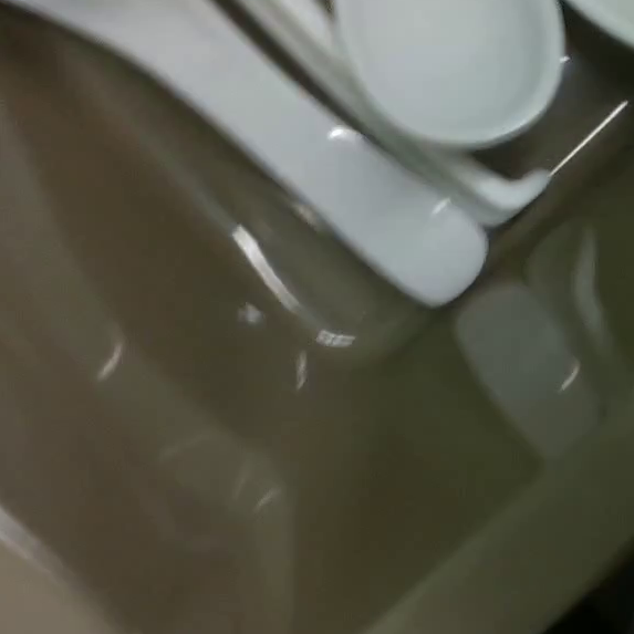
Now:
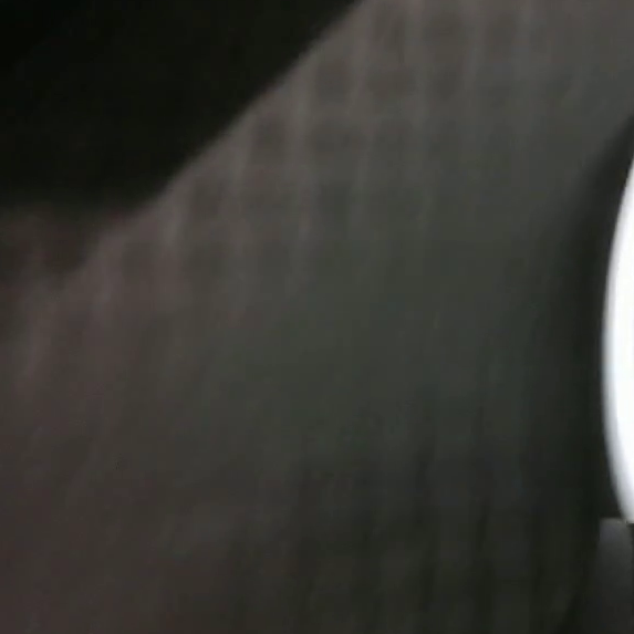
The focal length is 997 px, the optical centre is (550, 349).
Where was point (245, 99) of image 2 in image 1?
out of view
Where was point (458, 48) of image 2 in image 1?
out of view
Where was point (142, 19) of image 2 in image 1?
out of view
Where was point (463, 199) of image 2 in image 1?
out of view
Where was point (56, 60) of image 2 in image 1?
out of view
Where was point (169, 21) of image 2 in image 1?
out of view
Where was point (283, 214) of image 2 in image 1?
out of view
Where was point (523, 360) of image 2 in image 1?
out of view
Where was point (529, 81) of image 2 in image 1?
out of view
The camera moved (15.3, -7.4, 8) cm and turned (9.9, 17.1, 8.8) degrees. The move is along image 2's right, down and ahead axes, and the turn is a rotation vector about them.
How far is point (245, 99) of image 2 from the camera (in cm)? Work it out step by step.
Same point in image 1: out of view, so can't triangulate
Depth ≈ 17.8 cm
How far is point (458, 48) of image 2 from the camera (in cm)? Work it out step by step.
Same point in image 1: out of view, so can't triangulate
Depth ≈ 19.2 cm
